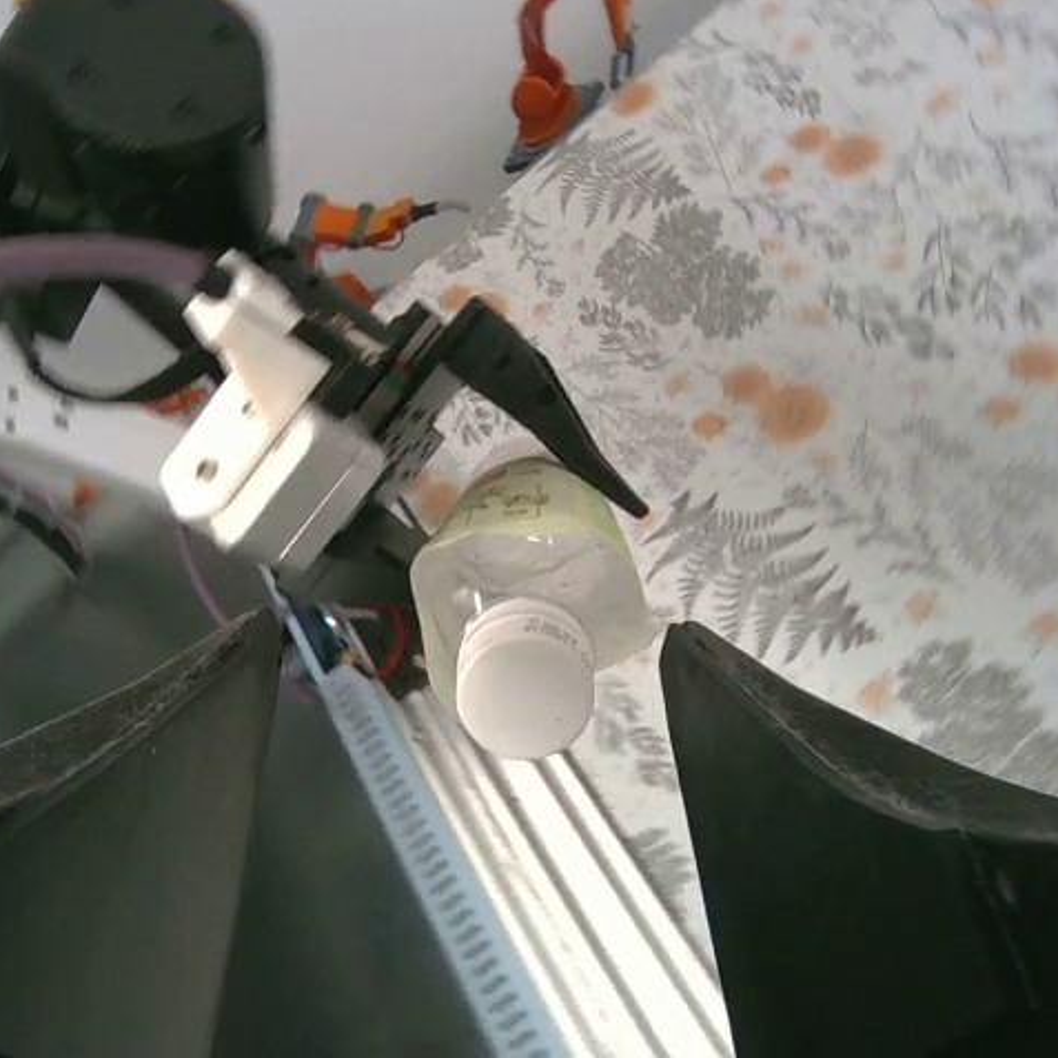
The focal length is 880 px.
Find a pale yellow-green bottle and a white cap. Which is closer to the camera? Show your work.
Pale yellow-green bottle: at (515, 582), depth ≈ 22.1 cm
White cap: at (526, 653), depth ≈ 18.3 cm
Comparison: 18.3 < 22.1
Closer to the camera: white cap
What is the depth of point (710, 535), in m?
0.57
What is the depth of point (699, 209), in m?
0.69
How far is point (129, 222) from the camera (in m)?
0.25
